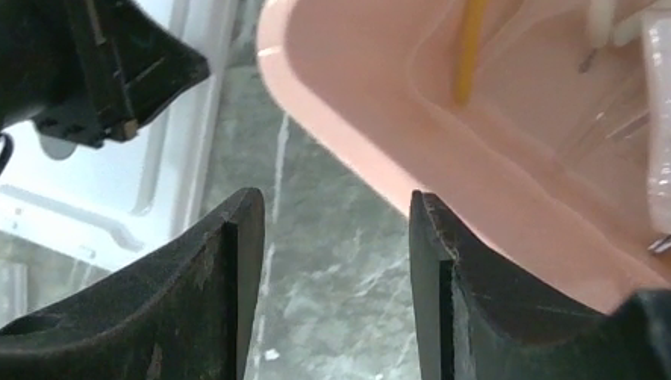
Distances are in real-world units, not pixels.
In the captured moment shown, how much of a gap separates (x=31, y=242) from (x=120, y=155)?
0.105 metres

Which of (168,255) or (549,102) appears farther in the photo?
(549,102)

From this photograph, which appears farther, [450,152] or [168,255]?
[450,152]

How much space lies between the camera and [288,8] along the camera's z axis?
21.4 centimetres

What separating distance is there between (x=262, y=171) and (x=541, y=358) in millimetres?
351

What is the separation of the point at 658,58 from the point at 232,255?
22.4 centimetres

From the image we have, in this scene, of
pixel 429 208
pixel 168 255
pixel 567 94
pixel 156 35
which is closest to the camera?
pixel 168 255

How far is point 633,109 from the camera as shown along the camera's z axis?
0.301 meters

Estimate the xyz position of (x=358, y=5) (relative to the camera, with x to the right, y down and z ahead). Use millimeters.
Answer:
(9, -69, 239)

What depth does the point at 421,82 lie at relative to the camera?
0.309 m

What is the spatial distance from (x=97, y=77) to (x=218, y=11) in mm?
129

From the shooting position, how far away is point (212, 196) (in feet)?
1.338

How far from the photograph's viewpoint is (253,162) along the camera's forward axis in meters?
0.394

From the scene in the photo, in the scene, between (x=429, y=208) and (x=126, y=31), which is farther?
(x=126, y=31)

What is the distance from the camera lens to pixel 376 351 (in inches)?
14.42

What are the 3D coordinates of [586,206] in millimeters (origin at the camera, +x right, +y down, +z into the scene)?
(120, 8, 311)

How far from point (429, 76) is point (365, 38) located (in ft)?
0.213

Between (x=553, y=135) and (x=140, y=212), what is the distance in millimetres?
262

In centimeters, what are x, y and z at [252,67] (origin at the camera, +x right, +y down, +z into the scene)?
(-5.0, -7.4, 39.2)

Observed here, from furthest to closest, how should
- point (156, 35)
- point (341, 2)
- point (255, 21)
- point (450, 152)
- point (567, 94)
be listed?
point (255, 21)
point (156, 35)
point (567, 94)
point (450, 152)
point (341, 2)

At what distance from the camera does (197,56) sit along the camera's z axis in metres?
0.372

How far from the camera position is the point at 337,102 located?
21.9 cm

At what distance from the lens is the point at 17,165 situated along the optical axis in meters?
0.476
